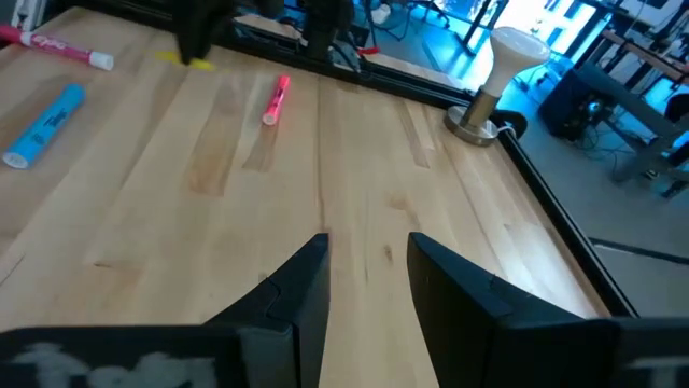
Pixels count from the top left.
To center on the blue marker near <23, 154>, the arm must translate left.
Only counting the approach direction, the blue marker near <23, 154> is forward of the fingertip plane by 18.3 cm.
